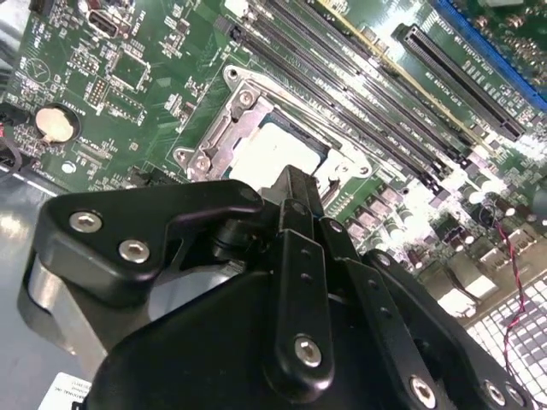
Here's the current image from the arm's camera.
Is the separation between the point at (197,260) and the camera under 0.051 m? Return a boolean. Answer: False
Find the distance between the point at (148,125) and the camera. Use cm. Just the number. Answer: 19.5
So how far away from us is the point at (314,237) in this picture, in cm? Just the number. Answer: 12.3
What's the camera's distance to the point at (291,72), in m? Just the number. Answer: 0.179
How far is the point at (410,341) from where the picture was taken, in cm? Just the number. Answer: 7.8
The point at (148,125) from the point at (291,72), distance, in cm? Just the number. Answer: 8.8
